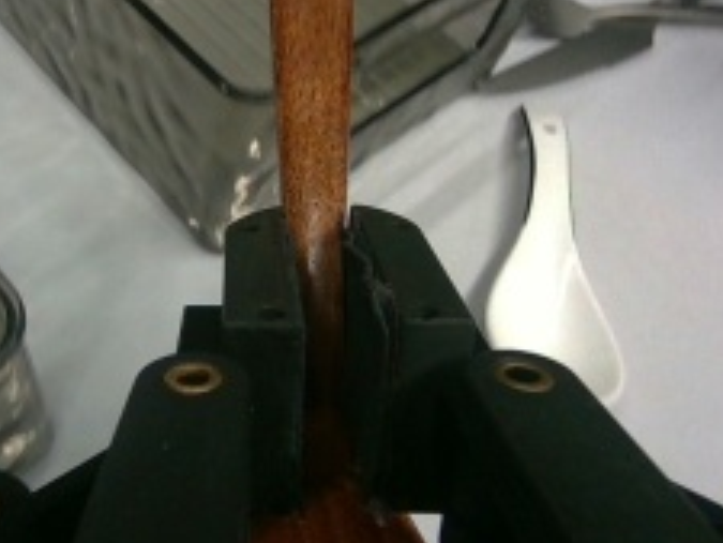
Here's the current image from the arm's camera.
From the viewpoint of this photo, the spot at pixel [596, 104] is 30.4 centimetres away.
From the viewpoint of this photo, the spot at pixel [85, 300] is 20.2 centimetres away.
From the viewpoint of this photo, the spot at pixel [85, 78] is 21.4 centimetres away.
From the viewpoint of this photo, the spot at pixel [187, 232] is 22.3 centimetres away.
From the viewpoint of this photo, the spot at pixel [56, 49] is 21.7 centimetres away.
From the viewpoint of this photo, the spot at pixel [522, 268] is 23.9 centimetres away.
